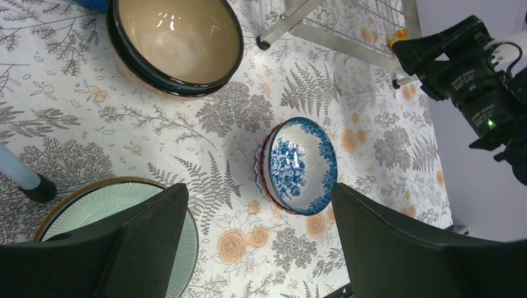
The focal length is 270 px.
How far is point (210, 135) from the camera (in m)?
0.336
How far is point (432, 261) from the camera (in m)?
0.062
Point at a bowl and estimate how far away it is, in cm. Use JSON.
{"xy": [299, 158], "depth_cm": 37.4}
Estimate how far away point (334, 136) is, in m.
0.473
